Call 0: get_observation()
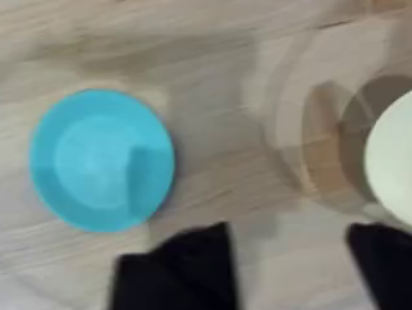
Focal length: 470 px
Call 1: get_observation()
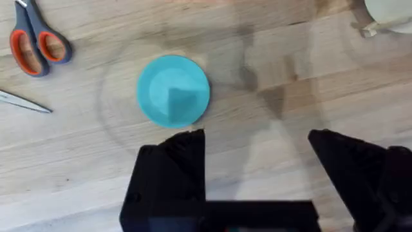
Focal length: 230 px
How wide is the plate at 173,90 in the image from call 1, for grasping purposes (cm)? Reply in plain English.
Approximately 11.4 centimeters.
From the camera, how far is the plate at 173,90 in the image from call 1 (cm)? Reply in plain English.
37.3 centimeters, roughly.
